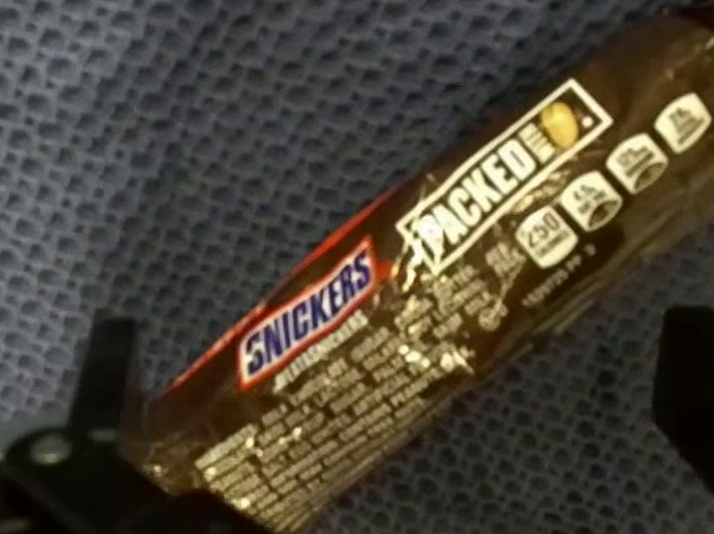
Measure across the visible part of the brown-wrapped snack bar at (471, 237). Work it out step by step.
True size ≈ 3.3 cm
Opposite edges: (421, 172), (544, 333)
Apparent size = √((544 - 421)² + (333 - 172)²) = 203 px
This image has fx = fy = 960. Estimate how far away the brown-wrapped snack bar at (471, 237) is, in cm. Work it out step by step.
Depth = focal length × true size / apparent size = 960 × 3.3 / 203 = 15.6 cm
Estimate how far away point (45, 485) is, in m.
0.106
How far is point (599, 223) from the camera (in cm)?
14.7
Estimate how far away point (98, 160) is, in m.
0.166
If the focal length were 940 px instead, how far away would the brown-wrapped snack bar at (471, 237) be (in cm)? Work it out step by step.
Depth = focal length × true size / apparent size = 940 × 3.3 / 203 = 15.3 cm
